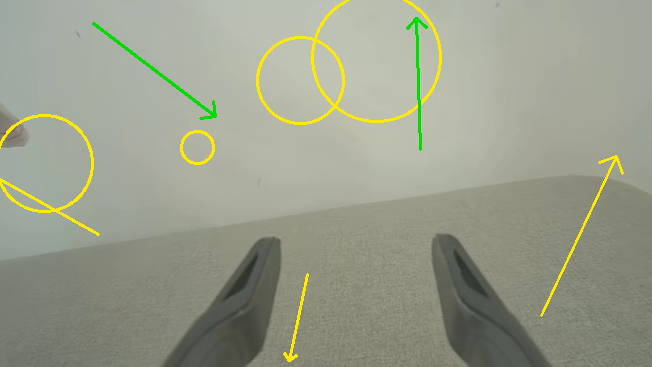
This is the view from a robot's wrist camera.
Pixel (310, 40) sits 551 millimeters from the camera.
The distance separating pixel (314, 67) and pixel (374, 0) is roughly 117 millimeters.
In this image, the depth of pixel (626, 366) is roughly 180 millimeters.
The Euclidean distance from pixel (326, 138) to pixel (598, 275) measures 413 millimeters.
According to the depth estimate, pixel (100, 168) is 627 millimeters from the camera.
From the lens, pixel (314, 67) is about 560 millimeters away.
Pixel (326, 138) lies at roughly 589 millimeters from the camera.
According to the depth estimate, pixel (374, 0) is 531 millimeters from the camera.
